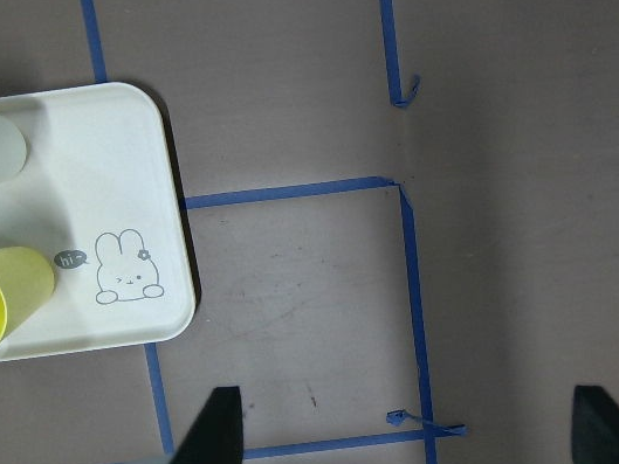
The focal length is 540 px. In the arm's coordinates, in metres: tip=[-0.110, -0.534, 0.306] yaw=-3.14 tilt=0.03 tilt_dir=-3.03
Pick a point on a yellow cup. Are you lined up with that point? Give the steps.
Yellow cup: pixel (22, 272)
Spot straight below the gripper: (378, 228)
Offset right in the picture ≈ -0.282 m
Offset up in the picture ≈ -0.021 m
Picture right, in the arm's axes = (cos(yaw), sin(yaw)) = (cos(-3.14), sin(-3.14)) = (-1.000, -0.002)
Picture up, in the arm's axes = (-sin(yaw), cos(yaw)) = (0.002, -1.000)
Move = offset right * picture right + offset up * picture up = -0.282 * (-1.000, -0.002) + (-0.021) * (0.002, -1.000) = (0.282, 0.022) m
New position = tip + move = (-0.110, -0.534) + (0.282, 0.022) = (0.172, -0.512) m
Distance to move = sqrt(0.282^2 + 0.022^2) = 0.283 m
Lined up (within 0.02 m)? 0.283 >= 0.02, so no
